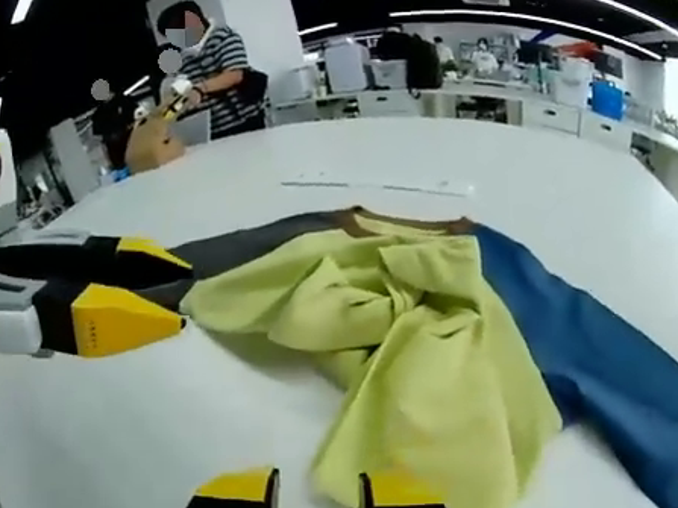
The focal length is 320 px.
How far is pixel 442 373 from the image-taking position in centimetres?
15.2

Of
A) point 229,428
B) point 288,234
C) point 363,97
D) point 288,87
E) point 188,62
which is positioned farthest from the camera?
point 288,87

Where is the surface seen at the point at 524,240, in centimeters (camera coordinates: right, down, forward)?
(18.3, -2.2, 28.3)

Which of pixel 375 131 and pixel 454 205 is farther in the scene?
pixel 375 131

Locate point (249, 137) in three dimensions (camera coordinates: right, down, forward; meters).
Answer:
(-0.318, -0.448, 1.114)

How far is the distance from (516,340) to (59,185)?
6.446 metres

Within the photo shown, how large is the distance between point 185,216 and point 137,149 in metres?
0.976

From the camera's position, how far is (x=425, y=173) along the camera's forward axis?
46.3 centimetres

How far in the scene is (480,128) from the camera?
0.734 m

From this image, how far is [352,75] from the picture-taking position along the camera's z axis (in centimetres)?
210.9

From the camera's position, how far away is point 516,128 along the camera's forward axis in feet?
2.422

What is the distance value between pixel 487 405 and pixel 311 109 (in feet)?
9.724

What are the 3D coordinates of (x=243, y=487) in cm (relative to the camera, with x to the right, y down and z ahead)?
(-2.8, 6.9, 7.5)

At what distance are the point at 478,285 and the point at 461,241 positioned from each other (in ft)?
0.100

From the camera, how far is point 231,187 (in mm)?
571

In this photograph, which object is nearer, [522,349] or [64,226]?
[522,349]

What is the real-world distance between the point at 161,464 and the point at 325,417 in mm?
106

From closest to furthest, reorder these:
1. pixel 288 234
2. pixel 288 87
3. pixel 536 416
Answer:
pixel 536 416 < pixel 288 234 < pixel 288 87

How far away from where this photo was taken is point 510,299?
21.2 centimetres

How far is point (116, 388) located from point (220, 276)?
13.4 centimetres

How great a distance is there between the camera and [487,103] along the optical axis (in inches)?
155.24

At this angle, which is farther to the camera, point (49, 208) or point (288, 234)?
point (49, 208)

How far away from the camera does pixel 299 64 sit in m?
2.742
